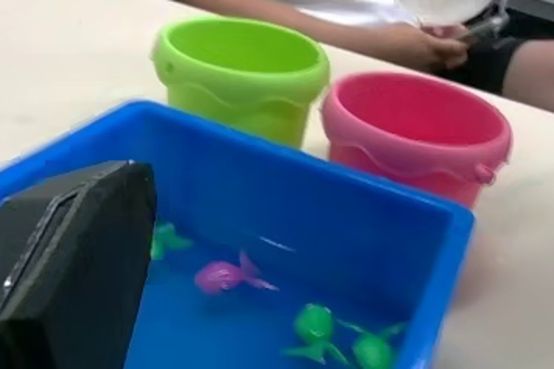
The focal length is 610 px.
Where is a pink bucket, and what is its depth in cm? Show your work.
Position in the image: (406, 147)
Edges: (325, 100), (505, 161)
Span in the image = √((505 - 325)² + (161 - 100)²) = 190 px
Actual span ≈ 10.6 cm
Depth = focal length × actual span / span in the image = 610 × 10.6 / 190 = 34.0 cm
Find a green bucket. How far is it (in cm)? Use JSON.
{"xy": [251, 77], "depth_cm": 35.1}
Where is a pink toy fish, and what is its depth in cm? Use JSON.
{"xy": [217, 279], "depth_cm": 31.5}
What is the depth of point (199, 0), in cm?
82.9
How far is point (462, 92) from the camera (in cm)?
38.9
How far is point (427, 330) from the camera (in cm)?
22.6
